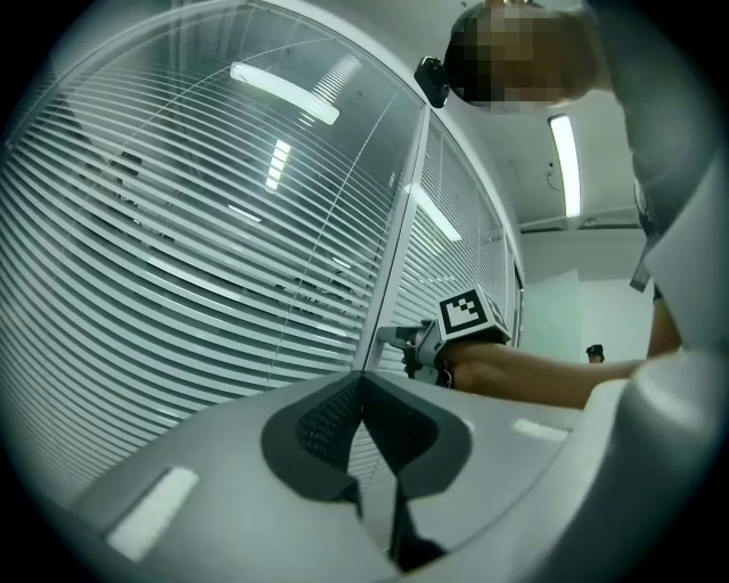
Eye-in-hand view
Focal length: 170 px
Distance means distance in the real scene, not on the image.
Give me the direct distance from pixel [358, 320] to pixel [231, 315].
~23.0cm
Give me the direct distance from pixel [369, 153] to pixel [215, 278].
~45.7cm
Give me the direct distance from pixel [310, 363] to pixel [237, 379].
~12.4cm
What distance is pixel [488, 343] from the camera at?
~17.5cm
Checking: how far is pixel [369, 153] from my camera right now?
~38.7cm
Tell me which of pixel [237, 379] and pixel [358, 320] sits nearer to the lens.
Pixel [237, 379]
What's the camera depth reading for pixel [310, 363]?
~28.7cm
